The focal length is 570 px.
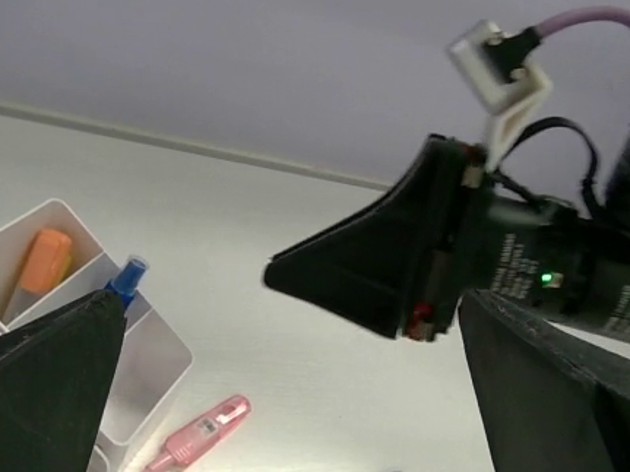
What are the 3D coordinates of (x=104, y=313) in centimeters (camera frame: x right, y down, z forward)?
(-5.1, 1.9, 13.9)

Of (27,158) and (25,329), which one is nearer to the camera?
(25,329)

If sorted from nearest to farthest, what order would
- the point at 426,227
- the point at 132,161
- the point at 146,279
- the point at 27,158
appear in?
the point at 426,227 < the point at 146,279 < the point at 27,158 < the point at 132,161

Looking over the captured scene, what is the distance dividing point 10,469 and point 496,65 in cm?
22.9

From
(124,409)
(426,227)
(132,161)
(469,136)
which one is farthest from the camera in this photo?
(469,136)

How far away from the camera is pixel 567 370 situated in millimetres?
90

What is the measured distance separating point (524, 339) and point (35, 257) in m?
0.367

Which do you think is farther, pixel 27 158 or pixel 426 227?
pixel 27 158

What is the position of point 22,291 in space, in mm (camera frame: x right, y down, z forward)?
(-205, 39, 397)

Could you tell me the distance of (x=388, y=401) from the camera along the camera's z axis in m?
0.571

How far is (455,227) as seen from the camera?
0.818 feet

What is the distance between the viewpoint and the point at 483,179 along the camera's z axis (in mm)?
238

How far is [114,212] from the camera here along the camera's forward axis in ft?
1.975

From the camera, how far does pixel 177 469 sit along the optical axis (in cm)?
43.9

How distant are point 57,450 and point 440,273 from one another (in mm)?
180

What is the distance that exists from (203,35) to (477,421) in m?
0.533

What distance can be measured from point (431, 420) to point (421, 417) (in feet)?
0.038

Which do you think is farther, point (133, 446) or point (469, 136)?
point (469, 136)

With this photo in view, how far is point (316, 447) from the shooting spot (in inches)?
19.74

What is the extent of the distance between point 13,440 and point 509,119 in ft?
0.710

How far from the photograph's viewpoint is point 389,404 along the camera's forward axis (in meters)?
0.569

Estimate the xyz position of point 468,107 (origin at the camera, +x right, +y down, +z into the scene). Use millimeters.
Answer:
(223, -187, 832)

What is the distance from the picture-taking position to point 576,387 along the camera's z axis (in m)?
0.086
